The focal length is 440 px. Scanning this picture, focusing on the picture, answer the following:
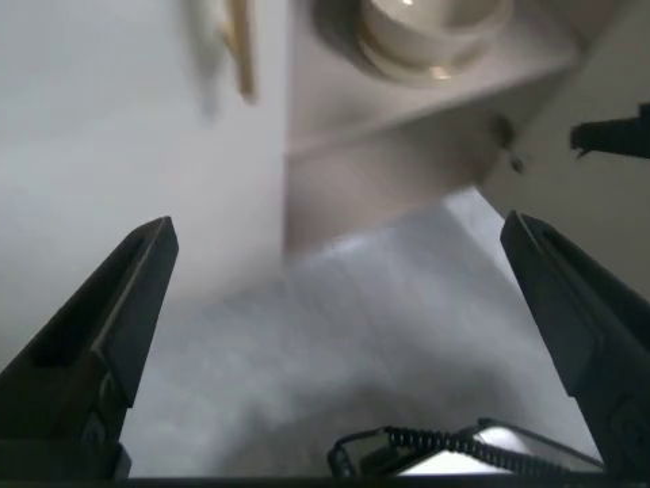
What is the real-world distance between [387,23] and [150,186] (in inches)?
10.75

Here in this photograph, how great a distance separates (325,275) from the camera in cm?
79.2

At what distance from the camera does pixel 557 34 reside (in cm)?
52.9

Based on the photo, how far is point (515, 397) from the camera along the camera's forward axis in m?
0.778

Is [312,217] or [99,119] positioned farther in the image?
[312,217]

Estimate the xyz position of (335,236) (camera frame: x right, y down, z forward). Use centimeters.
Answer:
(1.5, -1.1, 68.7)

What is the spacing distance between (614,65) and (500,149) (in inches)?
8.57

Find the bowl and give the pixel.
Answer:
(425, 27)

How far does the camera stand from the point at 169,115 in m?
0.272

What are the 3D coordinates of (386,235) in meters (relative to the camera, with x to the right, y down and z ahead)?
(0.114, -0.016, 0.829)

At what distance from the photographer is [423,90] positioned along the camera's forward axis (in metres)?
0.471

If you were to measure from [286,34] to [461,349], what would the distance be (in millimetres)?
664

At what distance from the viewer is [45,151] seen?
25.0cm

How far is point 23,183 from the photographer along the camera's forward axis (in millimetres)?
265

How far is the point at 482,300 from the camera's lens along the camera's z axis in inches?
32.39

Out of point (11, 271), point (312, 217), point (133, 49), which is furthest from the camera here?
point (312, 217)

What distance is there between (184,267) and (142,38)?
12.70 inches

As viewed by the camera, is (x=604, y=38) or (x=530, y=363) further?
(x=530, y=363)
